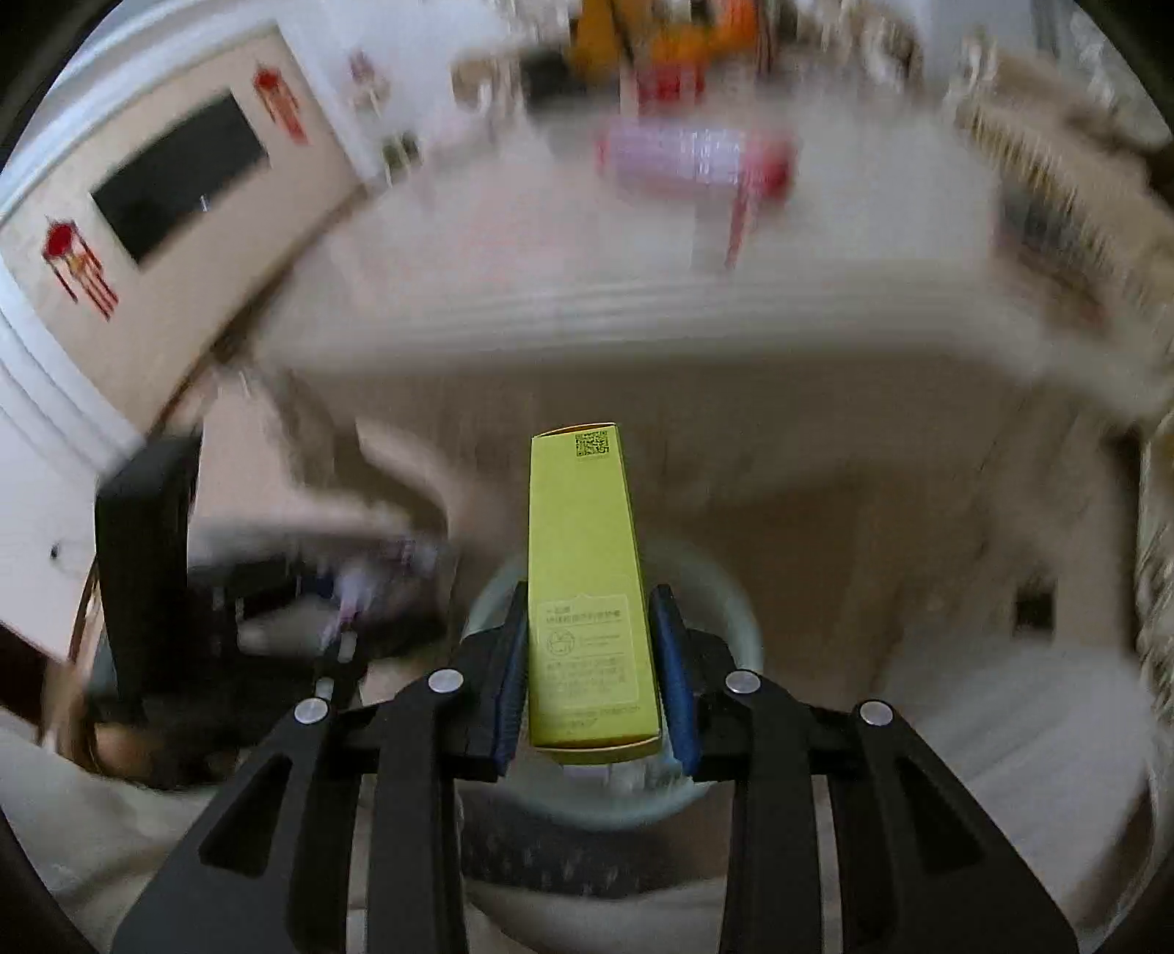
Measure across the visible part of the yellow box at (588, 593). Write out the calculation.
Actual size ≈ 2.7 cm
Edges: (528, 595), (642, 592)
Apparent size = √((642 - 528)² + (595 - 592)²) = 114 px
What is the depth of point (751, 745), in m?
0.06
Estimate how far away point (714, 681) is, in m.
0.08
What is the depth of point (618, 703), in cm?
8.8
